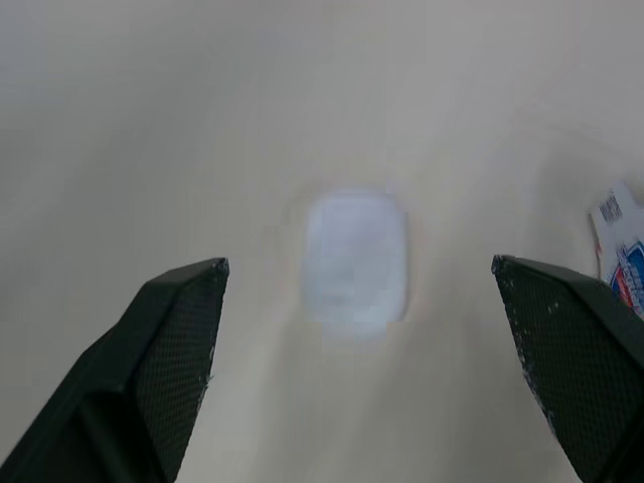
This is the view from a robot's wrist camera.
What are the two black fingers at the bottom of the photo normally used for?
Gripping and picking up objects.
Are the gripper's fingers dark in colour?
Yes, they are black.
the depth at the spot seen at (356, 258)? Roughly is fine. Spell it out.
Thirteen centimetres
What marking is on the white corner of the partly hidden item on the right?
It has a small barcode made of dark lines.
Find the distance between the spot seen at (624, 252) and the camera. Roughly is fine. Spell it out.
Thirteen centimetres
